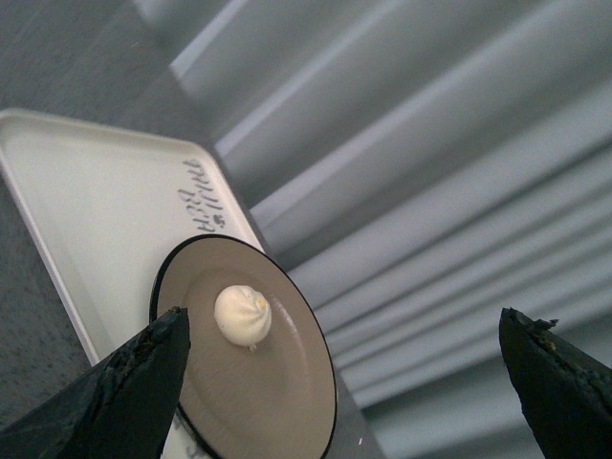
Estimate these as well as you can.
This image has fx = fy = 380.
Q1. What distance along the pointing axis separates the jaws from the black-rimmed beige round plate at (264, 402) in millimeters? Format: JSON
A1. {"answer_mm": 137}

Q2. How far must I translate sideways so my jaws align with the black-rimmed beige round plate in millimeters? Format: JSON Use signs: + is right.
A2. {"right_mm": -45}

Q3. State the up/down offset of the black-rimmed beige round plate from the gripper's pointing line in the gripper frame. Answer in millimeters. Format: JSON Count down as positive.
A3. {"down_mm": 222}

